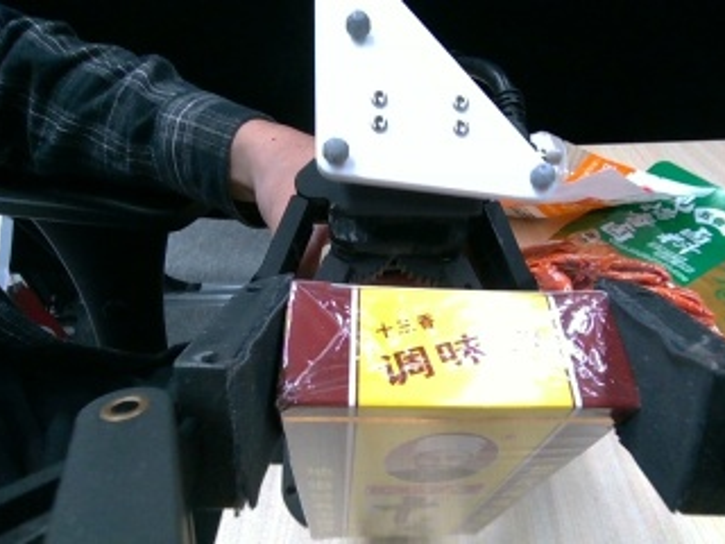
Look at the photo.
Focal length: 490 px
From the lens, the plaid sleeve at (60, 107) is about 0.31 m away.
From the lens, the spot at (431, 436) is about 0.08 m away.
From the lens, the spot at (485, 427) is about 0.08 m away.
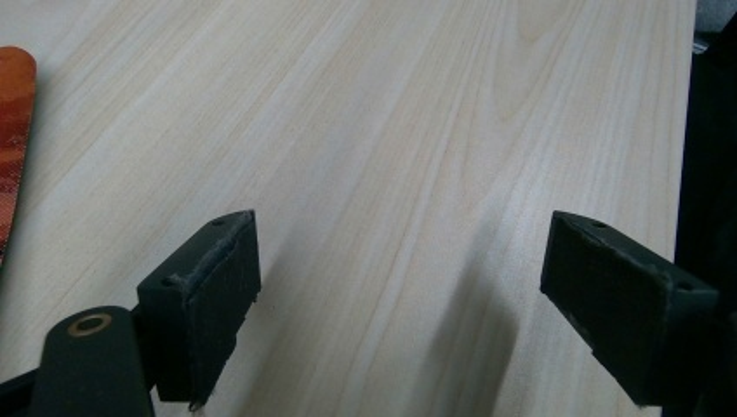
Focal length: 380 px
From the lens, the red packet at (13, 146) is about 0.11 m away.
From the lens, the spot at (183, 204) is about 0.12 m away.
From the lens, the spot at (689, 40) is about 0.17 m away.
